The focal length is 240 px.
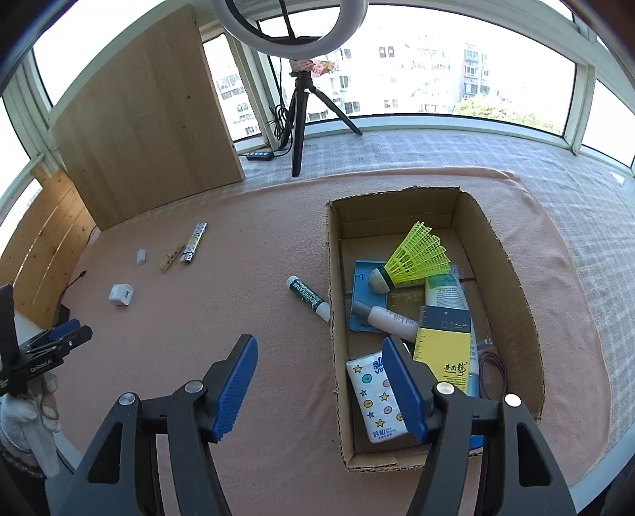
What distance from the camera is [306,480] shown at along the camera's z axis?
6.67 inches

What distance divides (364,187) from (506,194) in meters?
0.248

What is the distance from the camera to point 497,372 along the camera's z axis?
0.179 metres

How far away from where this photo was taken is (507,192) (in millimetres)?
304

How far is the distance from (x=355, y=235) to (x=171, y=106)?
1.396 feet

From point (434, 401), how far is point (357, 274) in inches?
7.90

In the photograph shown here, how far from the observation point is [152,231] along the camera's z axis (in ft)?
1.434

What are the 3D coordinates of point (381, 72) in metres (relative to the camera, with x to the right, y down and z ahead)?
(0.140, -0.448, 0.389)

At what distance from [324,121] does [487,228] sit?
1.494ft

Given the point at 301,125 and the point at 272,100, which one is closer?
the point at 301,125

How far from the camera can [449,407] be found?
0.062m

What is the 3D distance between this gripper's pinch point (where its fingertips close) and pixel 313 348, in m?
0.121

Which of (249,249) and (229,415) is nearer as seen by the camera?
(229,415)

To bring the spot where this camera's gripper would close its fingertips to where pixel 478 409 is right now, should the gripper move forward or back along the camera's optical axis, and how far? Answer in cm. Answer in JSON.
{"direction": "back", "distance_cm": 6.7}

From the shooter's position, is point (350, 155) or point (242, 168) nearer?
point (350, 155)

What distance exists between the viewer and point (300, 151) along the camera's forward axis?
0.397 m

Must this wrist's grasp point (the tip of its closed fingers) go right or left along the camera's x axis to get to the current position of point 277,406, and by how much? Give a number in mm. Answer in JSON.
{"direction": "left", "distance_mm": 42}

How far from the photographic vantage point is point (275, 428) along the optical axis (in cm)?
20.4

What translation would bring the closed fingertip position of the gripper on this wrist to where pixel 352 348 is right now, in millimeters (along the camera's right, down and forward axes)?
(32, 35, 102)

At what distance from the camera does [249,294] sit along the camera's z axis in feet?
0.970

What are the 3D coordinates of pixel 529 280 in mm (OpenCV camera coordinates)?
(265, 6, 223)

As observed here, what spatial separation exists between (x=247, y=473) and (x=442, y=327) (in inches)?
9.35

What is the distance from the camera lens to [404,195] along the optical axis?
0.255m

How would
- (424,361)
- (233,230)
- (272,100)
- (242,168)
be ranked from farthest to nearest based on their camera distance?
(242,168) → (272,100) → (233,230) → (424,361)

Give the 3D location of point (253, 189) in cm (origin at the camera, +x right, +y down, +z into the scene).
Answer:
(-12.1, -16.1, 42.6)

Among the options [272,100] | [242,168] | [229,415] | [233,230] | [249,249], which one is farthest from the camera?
[242,168]

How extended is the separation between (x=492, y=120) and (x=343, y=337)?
66.9 cm
